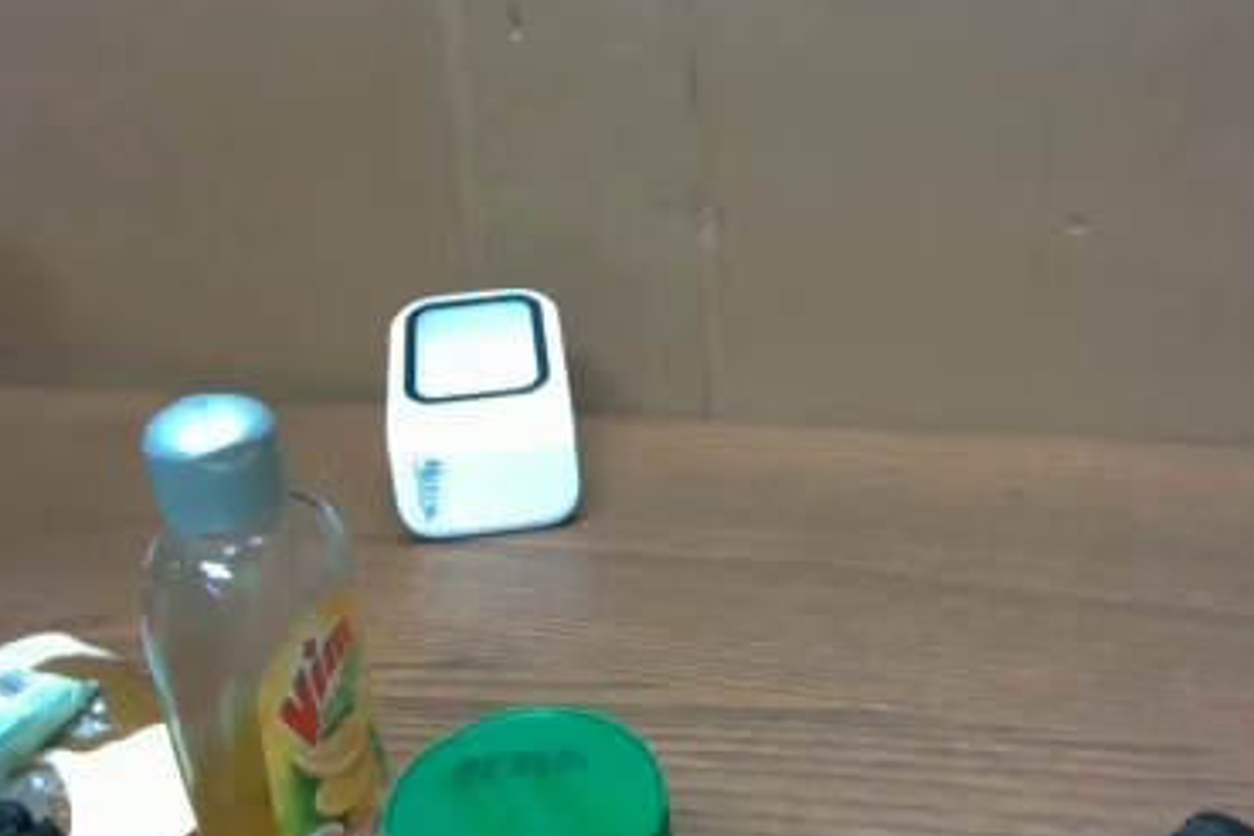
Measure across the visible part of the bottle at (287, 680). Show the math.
Real size ≈ 5.0 cm
Edge pixels: (165, 702), (363, 668)
Apparent size = √((363 − 165)² + (702 − 668)²) = 201 px
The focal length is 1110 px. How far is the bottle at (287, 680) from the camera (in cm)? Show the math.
Depth = focal length × real size / apparent size = 1110 × 5.0 / 201 = 27.6 cm
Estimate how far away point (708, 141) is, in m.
0.591
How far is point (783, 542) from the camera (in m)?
0.519
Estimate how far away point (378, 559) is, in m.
0.531
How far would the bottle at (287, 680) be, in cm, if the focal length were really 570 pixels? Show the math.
Depth = focal length × real size / apparent size = 570 × 5.0 / 201 = 14.2 cm
